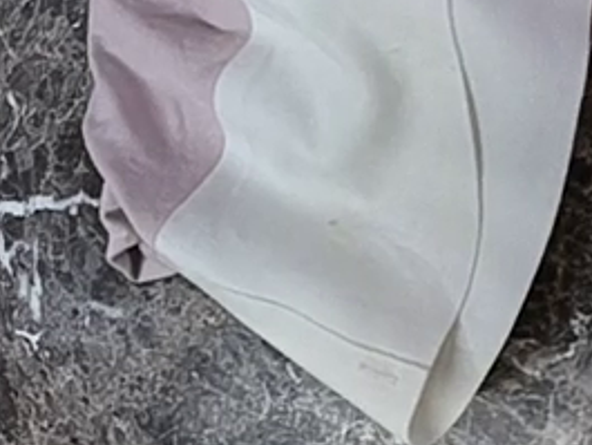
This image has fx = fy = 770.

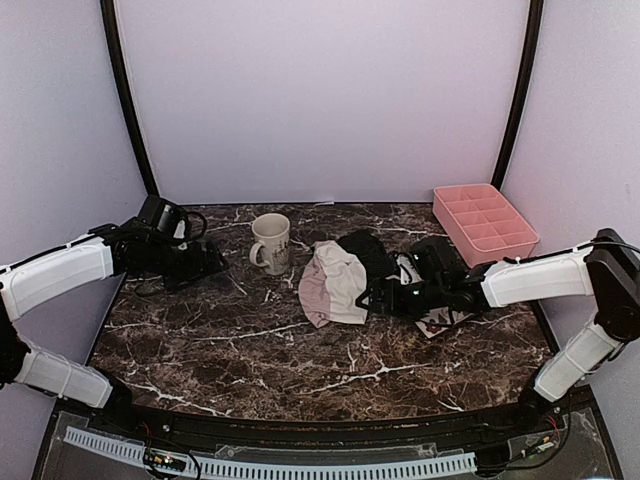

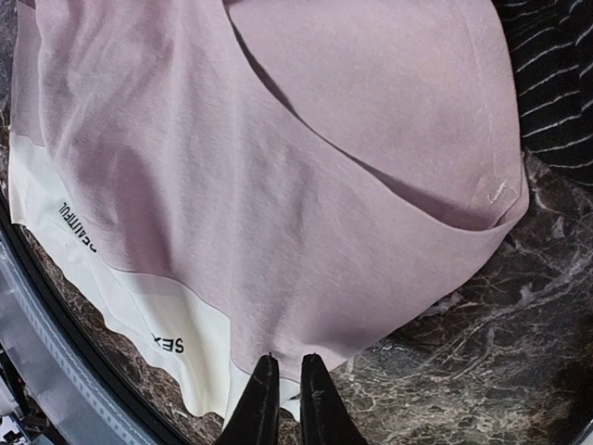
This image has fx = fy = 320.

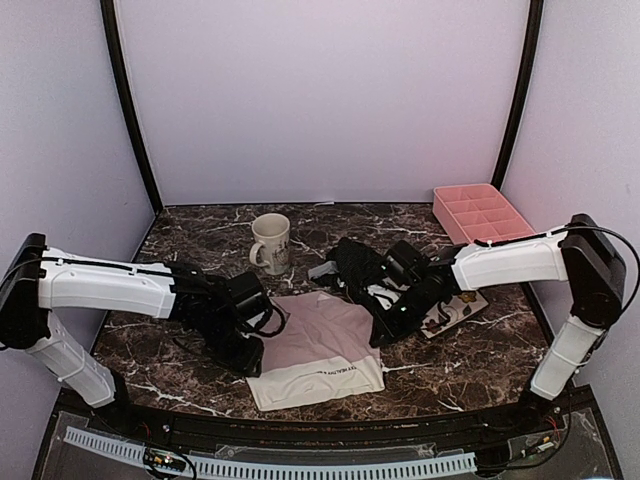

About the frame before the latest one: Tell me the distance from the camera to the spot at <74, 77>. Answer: About 9.7 cm.
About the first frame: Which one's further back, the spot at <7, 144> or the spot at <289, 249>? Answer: The spot at <7, 144> is deeper.
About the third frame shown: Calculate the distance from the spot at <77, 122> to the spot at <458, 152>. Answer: 13.4 cm or so.
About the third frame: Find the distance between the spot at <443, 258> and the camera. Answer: 9.0 cm.
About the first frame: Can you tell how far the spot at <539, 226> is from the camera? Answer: It's about 12.8 cm away.
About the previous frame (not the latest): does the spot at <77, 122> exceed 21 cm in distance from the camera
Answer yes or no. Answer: No.
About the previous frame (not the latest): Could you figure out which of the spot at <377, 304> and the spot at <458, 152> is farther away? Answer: The spot at <377, 304>, I'd say.
